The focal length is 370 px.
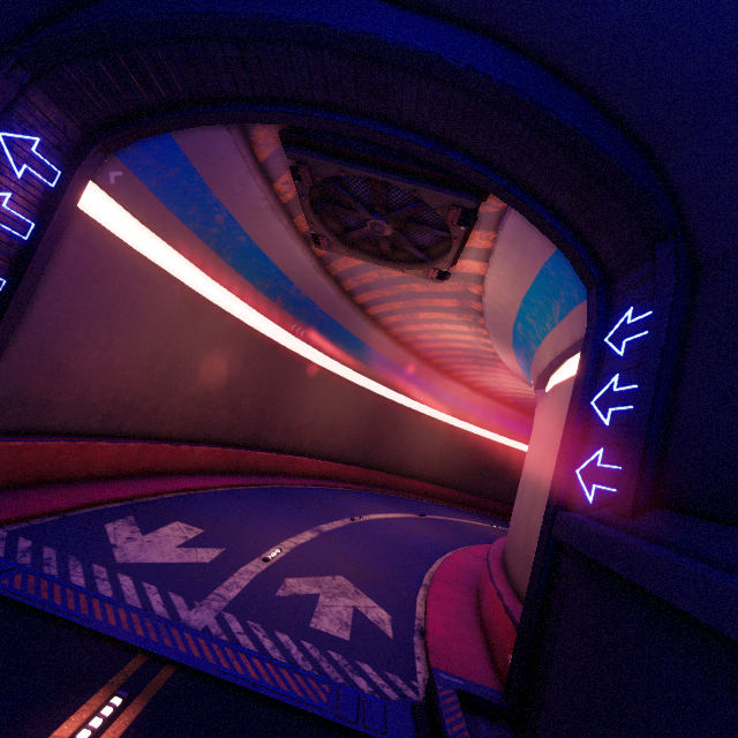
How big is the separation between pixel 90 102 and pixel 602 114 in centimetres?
1078

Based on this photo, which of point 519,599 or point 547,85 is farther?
point 519,599

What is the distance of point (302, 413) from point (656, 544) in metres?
22.2

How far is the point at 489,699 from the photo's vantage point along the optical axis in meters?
6.84

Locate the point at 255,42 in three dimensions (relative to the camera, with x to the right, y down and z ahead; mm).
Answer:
(-2382, -6856, 7738)

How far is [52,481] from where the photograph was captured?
11.0 m

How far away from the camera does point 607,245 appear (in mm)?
7812

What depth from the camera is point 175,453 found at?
15852 mm

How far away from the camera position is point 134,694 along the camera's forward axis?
5.12 meters

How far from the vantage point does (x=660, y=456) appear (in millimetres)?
5480

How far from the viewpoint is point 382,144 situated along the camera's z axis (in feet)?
32.6

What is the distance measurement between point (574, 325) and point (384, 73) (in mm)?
7762

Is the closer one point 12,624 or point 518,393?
point 12,624

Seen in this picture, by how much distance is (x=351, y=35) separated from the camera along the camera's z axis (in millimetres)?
6957

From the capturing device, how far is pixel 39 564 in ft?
23.9

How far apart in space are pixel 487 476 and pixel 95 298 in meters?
39.3

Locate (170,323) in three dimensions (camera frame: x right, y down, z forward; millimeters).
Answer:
(-7812, -1789, 14492)

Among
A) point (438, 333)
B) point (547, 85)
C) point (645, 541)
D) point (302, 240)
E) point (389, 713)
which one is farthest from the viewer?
point (438, 333)

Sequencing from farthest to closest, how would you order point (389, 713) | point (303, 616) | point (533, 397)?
1. point (533, 397)
2. point (303, 616)
3. point (389, 713)

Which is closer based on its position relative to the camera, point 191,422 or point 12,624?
point 12,624

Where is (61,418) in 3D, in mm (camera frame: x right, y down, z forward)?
(-9460, 1509, 11359)

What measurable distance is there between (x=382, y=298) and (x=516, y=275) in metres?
10.4

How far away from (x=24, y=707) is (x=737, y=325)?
1022 cm
